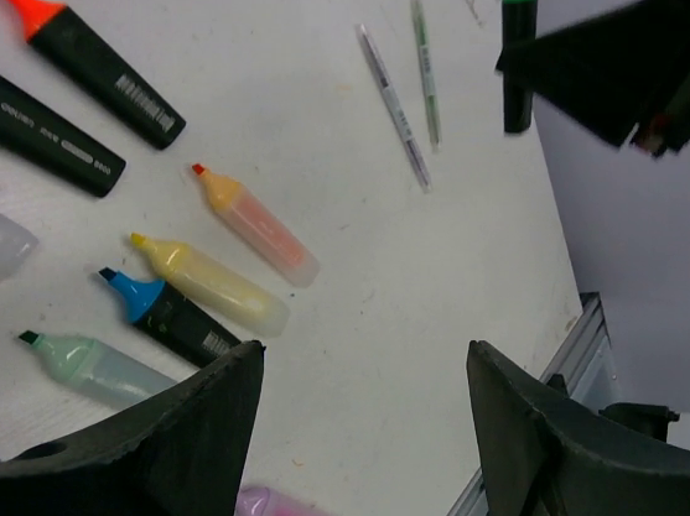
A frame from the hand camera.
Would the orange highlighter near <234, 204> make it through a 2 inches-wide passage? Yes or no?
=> yes
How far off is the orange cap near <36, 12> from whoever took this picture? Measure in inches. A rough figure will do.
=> 9
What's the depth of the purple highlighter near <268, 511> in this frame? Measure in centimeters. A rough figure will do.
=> 28
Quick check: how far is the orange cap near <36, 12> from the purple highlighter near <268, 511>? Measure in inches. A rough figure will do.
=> 11
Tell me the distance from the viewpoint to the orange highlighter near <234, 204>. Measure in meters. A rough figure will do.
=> 0.29
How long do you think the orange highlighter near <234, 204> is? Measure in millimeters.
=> 103
